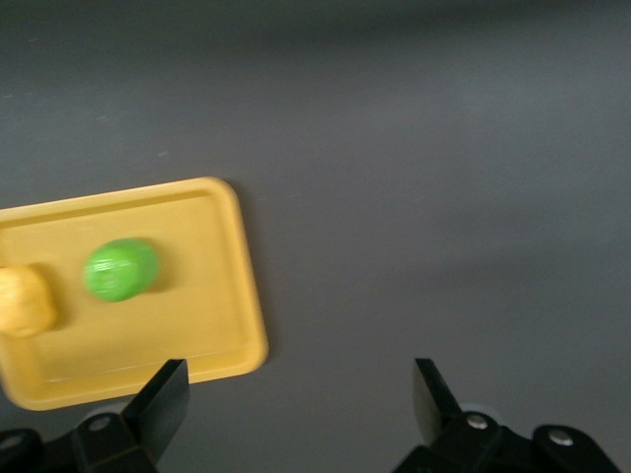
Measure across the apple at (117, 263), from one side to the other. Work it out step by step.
Actual size ≈ 7.0 cm
Opposite edges: (108, 242), (132, 296)
Apparent size = sqrt((132 - 108)^2 + (296 - 242)^2) = 59 px
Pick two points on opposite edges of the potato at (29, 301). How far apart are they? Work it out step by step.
Actual size ≈ 8.4 cm
Opposite edges: (29, 266), (29, 336)
Apparent size = 336 - 266 = 70 px
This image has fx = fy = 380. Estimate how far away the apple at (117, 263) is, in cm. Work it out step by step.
Depth = focal length * actual size / apparent size = 380 * 7.0 / 59 = 45.1 cm
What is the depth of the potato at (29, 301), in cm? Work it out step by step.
Depth = focal length * actual size / apparent size = 380 * 8.4 / 70 = 45.6 cm
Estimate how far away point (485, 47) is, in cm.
48.3
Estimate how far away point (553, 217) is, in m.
0.54
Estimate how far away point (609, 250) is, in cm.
55.7
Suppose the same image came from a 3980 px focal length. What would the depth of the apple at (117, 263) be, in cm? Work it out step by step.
Depth = focal length * actual size / apparent size = 3980 * 7.0 / 59 = 472.2 cm
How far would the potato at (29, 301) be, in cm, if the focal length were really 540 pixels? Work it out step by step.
Depth = focal length * actual size / apparent size = 540 * 8.4 / 70 = 64.8 cm
